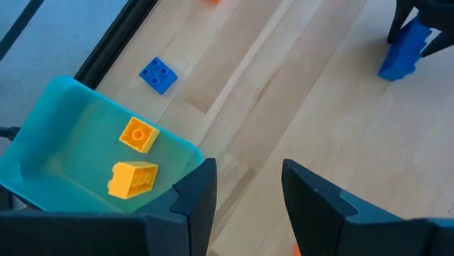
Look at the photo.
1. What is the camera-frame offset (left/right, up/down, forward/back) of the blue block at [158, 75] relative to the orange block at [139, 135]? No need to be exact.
right: 2 centimetres, then up: 7 centimetres, then forward: 1 centimetre
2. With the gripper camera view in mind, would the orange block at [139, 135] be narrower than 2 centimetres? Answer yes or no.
no
